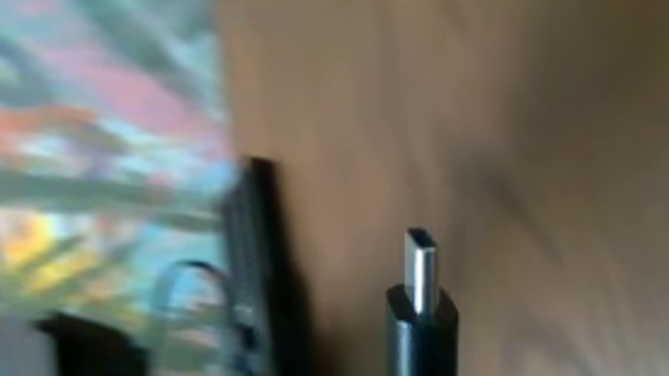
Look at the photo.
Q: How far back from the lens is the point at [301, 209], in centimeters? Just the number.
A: 53.8
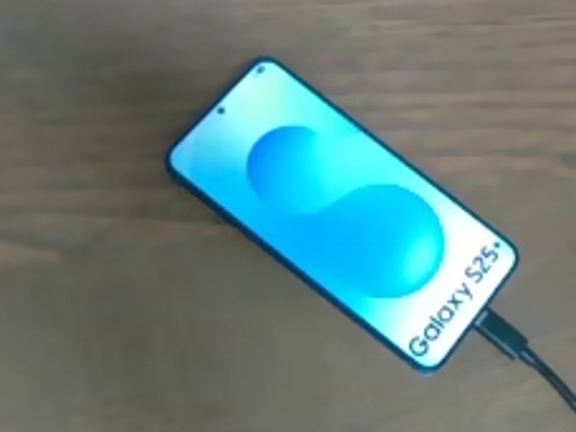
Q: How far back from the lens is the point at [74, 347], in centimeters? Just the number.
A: 36.0
